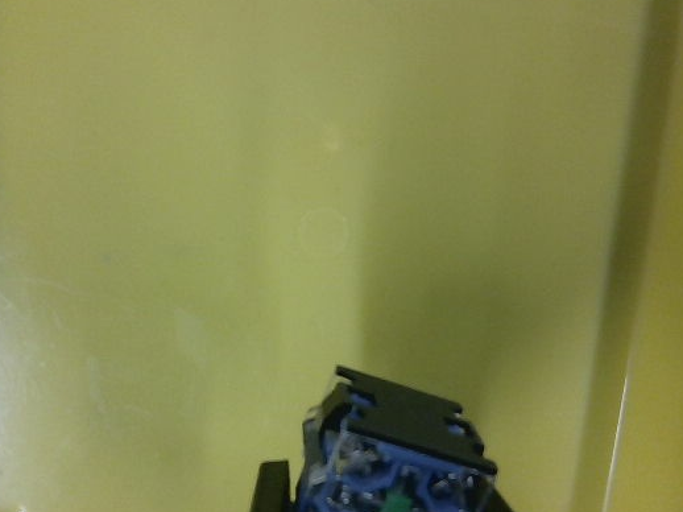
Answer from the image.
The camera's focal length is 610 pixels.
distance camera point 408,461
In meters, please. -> approximately 0.114 m
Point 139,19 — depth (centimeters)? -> approximately 17.8 cm
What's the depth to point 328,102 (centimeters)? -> approximately 18.7 cm
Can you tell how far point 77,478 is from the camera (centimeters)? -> approximately 19.4 cm
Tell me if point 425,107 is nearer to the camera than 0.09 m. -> no
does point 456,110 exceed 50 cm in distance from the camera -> no
